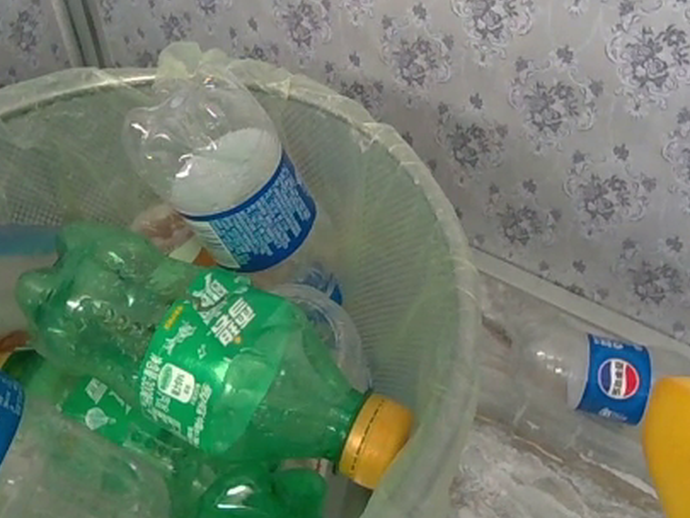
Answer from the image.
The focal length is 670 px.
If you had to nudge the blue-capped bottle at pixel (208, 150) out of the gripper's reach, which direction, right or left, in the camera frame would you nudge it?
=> Left
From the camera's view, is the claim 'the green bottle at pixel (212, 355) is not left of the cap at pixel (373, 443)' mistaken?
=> Yes
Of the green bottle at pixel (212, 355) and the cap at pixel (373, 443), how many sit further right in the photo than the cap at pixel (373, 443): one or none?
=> None
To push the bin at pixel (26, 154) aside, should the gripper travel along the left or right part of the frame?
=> Left
